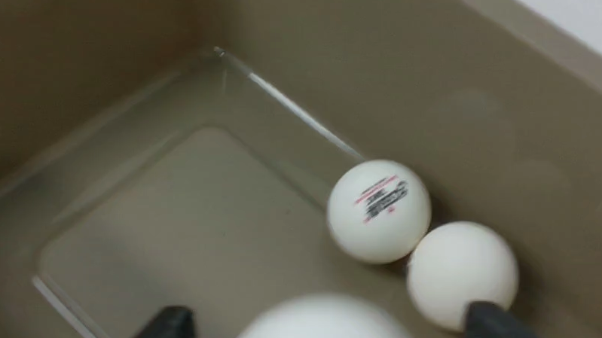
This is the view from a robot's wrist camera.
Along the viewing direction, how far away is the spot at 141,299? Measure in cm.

25.8

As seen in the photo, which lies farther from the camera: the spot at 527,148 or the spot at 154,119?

spot at 154,119

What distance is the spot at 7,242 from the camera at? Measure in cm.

26.5

